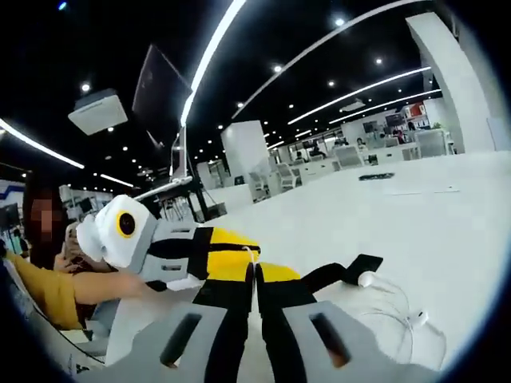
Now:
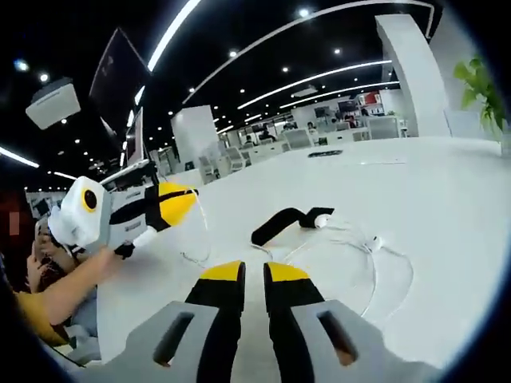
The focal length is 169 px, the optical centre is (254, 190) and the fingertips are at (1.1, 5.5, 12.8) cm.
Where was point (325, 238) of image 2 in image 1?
[367, 304]
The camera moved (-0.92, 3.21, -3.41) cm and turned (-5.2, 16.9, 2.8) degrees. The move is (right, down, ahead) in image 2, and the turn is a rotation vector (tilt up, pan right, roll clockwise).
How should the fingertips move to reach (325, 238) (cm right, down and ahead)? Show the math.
In image 1: (367, 304)
Lens distortion: too large to triangulate
Estimated depth ≈ 16.7 cm
Right of the camera ≈ 7.7 cm
Down from the camera ≈ 5.2 cm
From the fingertips = (right, down, depth) - fingertips = (7.7, 5.2, 16.7) - (1.1, 5.5, 12.8) = (6.6, -0.3, 3.9) cm
Between the fingers? no
